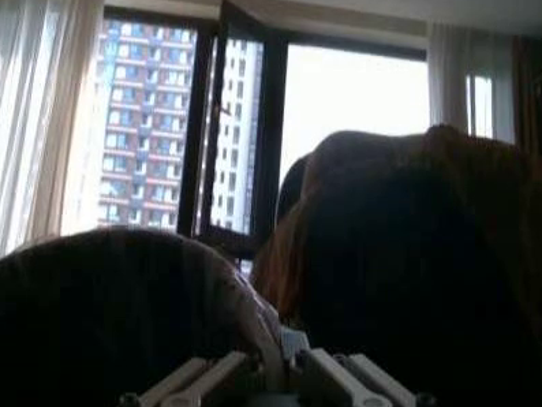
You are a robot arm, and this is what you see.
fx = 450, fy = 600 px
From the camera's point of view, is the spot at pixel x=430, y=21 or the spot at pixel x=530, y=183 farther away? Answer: The spot at pixel x=430, y=21
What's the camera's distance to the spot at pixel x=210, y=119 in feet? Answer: Approx. 10.1 ft
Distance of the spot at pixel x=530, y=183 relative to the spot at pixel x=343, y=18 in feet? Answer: Approx. 7.8 ft
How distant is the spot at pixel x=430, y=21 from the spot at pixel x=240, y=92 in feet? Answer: Approx. 4.7 ft
